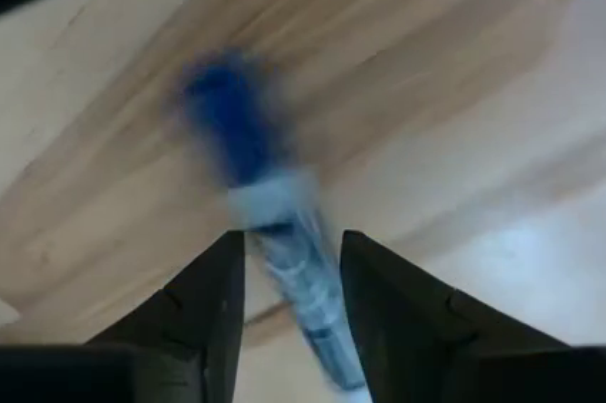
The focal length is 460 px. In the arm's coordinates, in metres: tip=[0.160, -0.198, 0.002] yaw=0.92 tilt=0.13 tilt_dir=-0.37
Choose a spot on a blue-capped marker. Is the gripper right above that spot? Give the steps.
Blue-capped marker: pixel (273, 239)
Going straight down, the gripper lands at: (293, 235)
Gap right in the image ≈ -0.005 m
Gap up in the image ≈ -0.001 m
Image right, in the arm's axes = (cos(yaw), sin(yaw)) = (cos(0.92), sin(0.92)) = (0.606, 0.796)
Image up, in the arm's axes = (-sin(yaw), cos(yaw)) = (-0.796, 0.606)
Move = gap right × image right + gap up × image up = -0.005 × (0.606, 0.796) + (-0.001) × (-0.796, 0.606) = (-0.002, -0.005) m
Target = tip + move = (0.160, -0.198) + (-0.002, -0.005) = (0.158, -0.203) m
Distance to move = √((-0.002)² + (-0.005)²) = 0.005 m
Lined up (within 0.02 m)? 0.005 < 0.02, so yes
